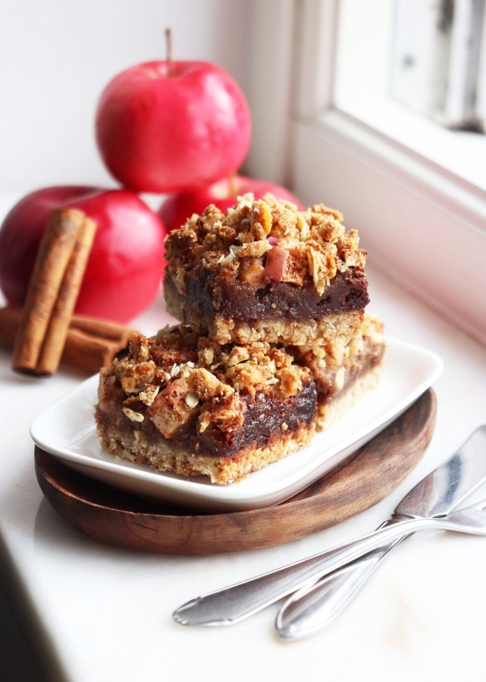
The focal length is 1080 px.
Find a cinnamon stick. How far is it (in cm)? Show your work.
Position in the image: (46, 285)
Edges: (20, 368), (69, 208)
Size in the image = √((69 − 20)² + (368 − 208)²) = 167 px
Real size ≈ 8.3 cm
Distance = focal length × real size ÷ size in the image = 1080 × 8.3 ÷ 167 = 53.7 cm
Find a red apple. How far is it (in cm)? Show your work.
Position in the image: (172, 125)
Edges: (96, 132), (249, 120)
Size in the image = √((249 − 96)² + (132 − 120)²) = 153 px
Real size ≈ 8.3 cm
Distance = focal length × real size ÷ size in the image = 1080 × 8.3 ÷ 153 = 58.6 cm
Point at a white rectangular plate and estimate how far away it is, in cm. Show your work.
Position in the image: (259, 485)
Edges: (44, 448), (439, 373)
Size in the image = √((439 − 44)² + (448 − 373)²) = 402 px
Real size ≈ 15.9 cm
Distance = focal length × real size ÷ size in the image = 1080 × 15.9 ÷ 402 = 42.7 cm
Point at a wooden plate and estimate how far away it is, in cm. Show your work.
Position in the image: (242, 525)
Edges: (70, 522), (420, 459)
Size in the image = √((420 − 70)² + (522 − 459)²) = 356 px
Real size ≈ 13.3 cm
Distance = focal length × real size ÷ size in the image = 1080 × 13.3 ÷ 356 = 40.3 cm
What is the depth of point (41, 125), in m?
0.751
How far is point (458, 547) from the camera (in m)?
0.409
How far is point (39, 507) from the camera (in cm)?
42.6
